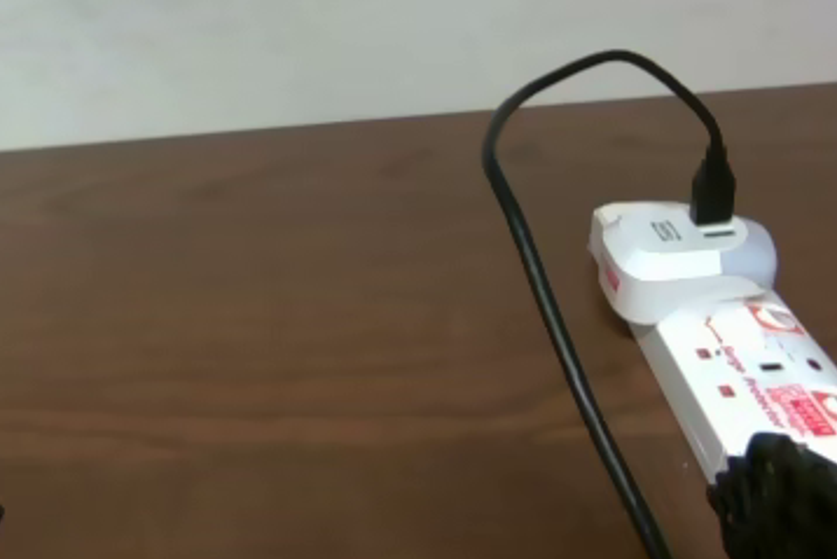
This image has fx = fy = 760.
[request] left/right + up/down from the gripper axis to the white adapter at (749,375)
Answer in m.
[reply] right: 0.165; down: 0.104
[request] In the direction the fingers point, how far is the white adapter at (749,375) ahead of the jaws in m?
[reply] 0.182
